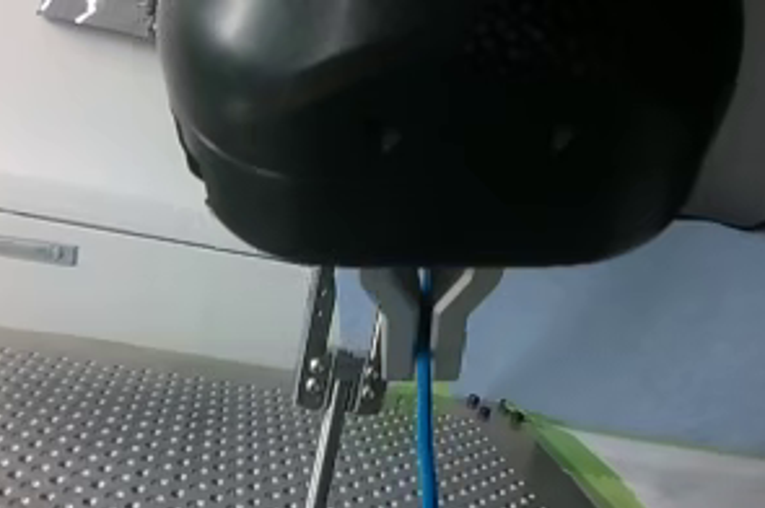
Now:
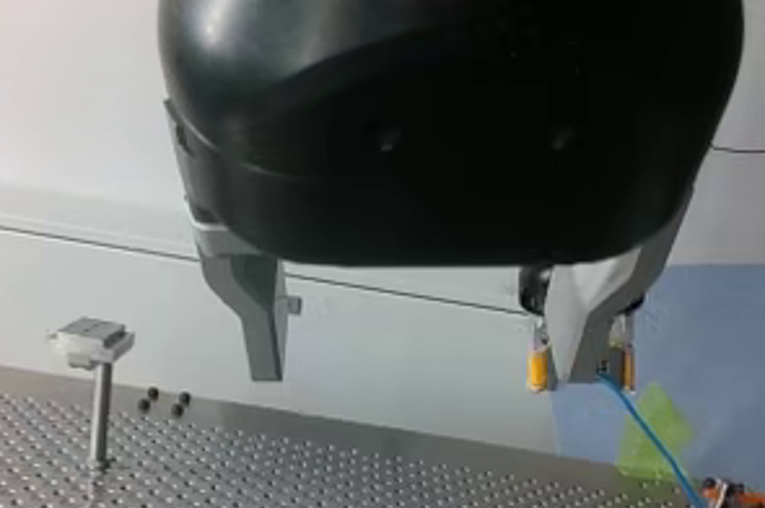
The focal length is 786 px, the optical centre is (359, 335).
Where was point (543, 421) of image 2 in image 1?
hidden
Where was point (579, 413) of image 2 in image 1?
hidden
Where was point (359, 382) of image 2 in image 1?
[146, 342]
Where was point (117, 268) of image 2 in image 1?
out of view
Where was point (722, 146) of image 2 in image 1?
hidden
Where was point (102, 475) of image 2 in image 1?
out of view
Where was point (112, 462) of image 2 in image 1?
out of view
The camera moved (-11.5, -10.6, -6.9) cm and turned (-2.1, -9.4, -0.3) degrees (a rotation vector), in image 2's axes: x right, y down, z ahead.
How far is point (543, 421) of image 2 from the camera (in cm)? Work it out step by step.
In image 1: hidden, so can't triangulate
Estimated depth ≈ 124.1 cm
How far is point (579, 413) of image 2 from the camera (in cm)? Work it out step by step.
In image 1: hidden, so can't triangulate
Estimated depth ≈ 98.9 cm
